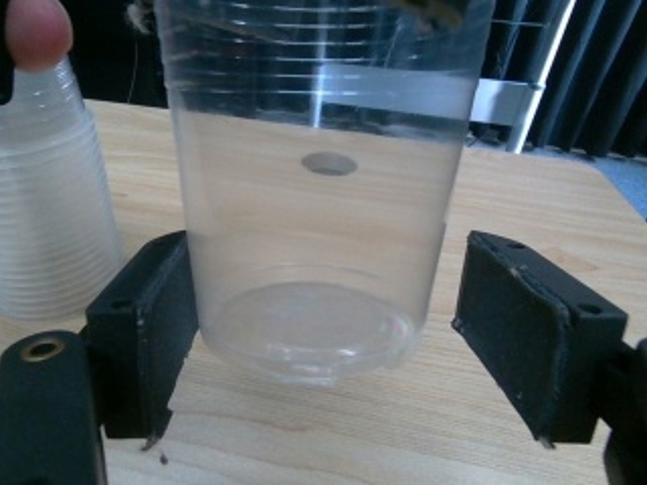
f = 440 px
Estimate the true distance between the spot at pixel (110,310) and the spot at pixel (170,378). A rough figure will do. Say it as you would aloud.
two centimetres
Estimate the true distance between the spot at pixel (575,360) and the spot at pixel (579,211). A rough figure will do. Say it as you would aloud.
thirty-three centimetres
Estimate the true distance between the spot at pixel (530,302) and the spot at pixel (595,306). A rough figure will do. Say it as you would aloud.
one centimetre
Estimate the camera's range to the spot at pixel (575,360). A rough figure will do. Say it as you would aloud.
seven centimetres
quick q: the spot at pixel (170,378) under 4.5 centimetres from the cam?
nope
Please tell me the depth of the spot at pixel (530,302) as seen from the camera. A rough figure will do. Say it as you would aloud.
eight centimetres
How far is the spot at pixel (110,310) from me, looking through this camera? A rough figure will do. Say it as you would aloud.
seven centimetres
